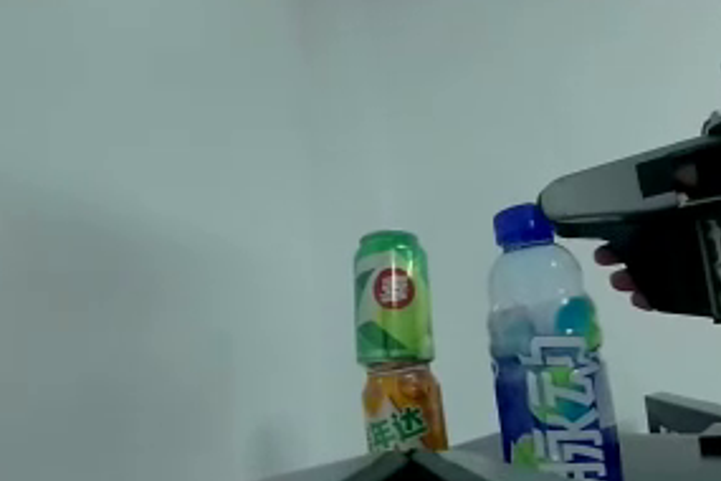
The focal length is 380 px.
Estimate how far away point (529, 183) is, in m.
0.73
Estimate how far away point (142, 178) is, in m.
0.35
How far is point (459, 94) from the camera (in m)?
0.80
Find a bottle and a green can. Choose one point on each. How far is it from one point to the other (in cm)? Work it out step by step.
Bottle: pixel (552, 388), depth: about 19.1 cm
Green can: pixel (388, 267), depth: about 30.0 cm
Difference in the image plane: about 11.0 cm
Depth difference = 30.0 - 19.1 = 10.9 cm
Distance = sqrt(difference in the image plane^2 + depth difference^2) = sqrt(11.0^2 + 10.9^2) = 15.5 cm
